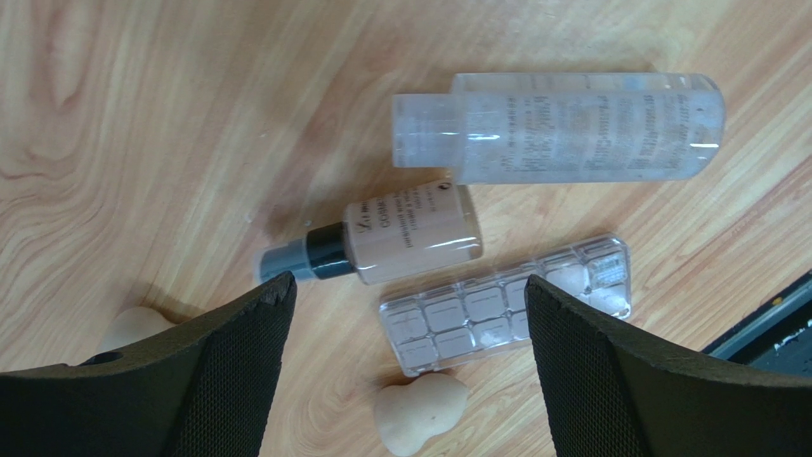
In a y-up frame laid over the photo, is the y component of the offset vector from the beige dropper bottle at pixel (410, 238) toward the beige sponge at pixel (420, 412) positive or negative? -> Negative
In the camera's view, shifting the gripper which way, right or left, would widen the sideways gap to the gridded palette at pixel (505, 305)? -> Left
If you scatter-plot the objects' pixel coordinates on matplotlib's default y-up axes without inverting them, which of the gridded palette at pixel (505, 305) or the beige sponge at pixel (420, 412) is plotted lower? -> The gridded palette
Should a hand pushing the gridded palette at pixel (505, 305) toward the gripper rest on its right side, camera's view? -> Yes
